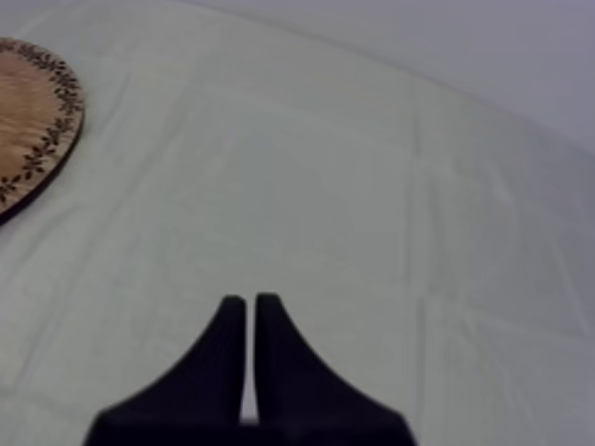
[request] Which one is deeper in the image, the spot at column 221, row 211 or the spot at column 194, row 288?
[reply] spot at column 221, row 211
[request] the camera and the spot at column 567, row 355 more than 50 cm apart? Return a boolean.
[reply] False
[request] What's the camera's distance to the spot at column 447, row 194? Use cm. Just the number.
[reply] 45.1
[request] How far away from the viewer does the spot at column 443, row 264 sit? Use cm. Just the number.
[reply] 38.6
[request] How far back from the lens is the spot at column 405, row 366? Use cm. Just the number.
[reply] 30.8
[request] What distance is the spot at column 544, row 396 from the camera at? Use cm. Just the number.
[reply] 31.6
